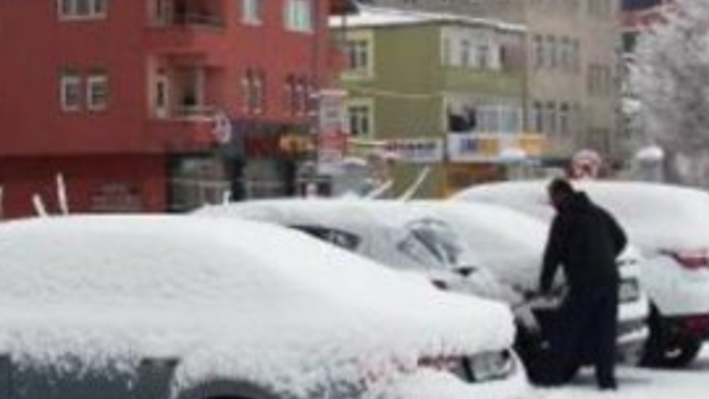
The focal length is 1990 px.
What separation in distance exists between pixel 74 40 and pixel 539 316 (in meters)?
50.5

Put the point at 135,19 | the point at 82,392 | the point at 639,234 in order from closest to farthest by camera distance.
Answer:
the point at 82,392
the point at 639,234
the point at 135,19

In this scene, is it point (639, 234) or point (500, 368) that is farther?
point (639, 234)

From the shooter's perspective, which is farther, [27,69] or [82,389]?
[27,69]

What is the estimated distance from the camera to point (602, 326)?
51.3 ft

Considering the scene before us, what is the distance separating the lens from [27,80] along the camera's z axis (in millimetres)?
65831

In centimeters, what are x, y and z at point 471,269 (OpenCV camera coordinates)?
(86, 51, 1476)

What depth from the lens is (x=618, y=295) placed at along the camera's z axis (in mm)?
15849

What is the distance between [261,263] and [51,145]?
56.0m

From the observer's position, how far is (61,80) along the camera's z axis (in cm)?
6543

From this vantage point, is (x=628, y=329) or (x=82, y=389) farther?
(x=628, y=329)

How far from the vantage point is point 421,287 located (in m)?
10.5

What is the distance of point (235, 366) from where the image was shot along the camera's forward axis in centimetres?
950

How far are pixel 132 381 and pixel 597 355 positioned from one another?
677 cm

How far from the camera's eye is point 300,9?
233 ft

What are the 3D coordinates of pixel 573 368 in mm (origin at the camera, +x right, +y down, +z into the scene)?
(1751, 1359, 16095)

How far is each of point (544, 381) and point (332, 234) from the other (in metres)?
3.04

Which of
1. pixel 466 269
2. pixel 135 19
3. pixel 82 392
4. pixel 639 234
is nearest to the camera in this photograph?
pixel 82 392

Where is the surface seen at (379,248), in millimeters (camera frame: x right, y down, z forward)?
(174, 341, 13996)

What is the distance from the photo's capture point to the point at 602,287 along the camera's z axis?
15516 millimetres

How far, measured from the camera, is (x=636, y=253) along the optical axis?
17653mm

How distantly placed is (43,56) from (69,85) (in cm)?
139

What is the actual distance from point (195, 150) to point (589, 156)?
132 ft
